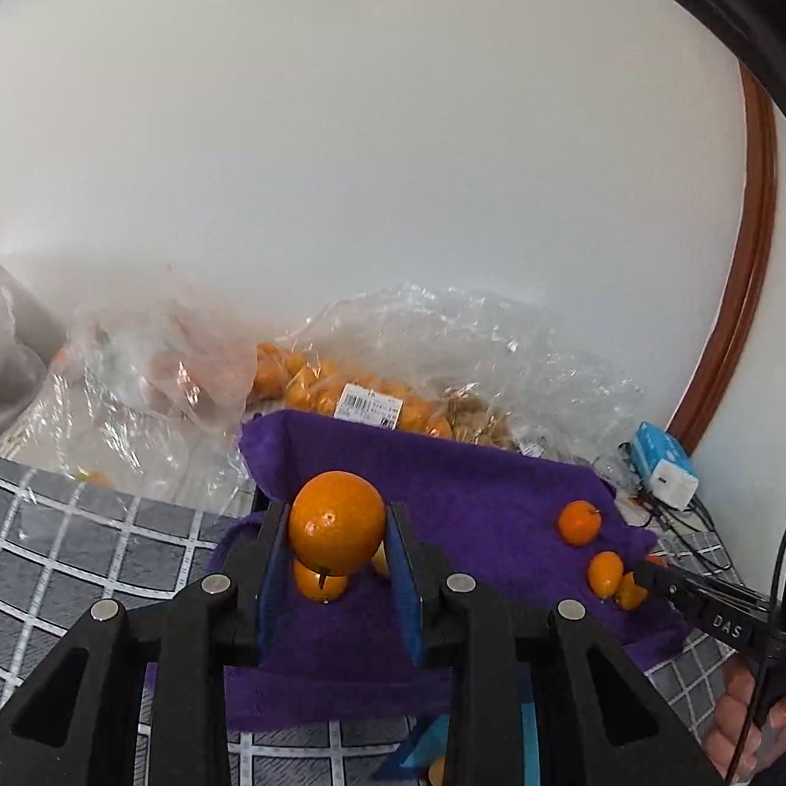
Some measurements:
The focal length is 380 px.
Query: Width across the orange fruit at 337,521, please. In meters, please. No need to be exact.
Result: 0.03 m
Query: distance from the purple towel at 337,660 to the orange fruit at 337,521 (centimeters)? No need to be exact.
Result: 11 cm
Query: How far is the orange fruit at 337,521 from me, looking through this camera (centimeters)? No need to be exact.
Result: 11 cm
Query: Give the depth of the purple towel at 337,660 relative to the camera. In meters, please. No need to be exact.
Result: 0.17 m
